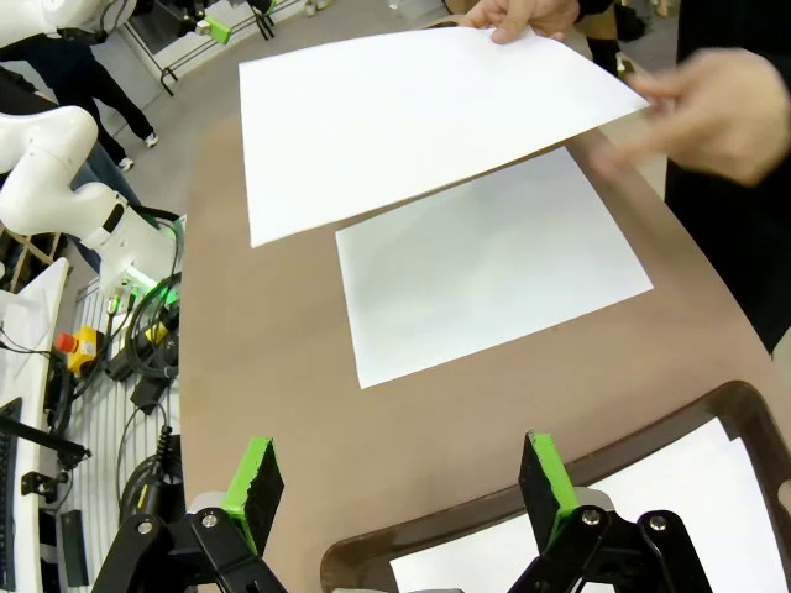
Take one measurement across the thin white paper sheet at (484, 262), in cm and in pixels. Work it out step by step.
Physical size ≈ 29.8 cm
Opposite edges: (347, 312), (611, 217)
Size in pixels = √((611 − 347)² + (312 − 217)²) = 281 px
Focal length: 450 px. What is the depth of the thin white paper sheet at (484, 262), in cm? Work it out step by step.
Distance = focal length × physical size / size in pixels = 450 × 29.8 / 281 = 47.7 cm
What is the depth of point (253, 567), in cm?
7.7
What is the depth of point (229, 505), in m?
0.10
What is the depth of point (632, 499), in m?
0.30
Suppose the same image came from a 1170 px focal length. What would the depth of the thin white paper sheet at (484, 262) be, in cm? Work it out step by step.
Distance = focal length × physical size / size in pixels = 1170 × 29.8 / 281 = 124.1 cm
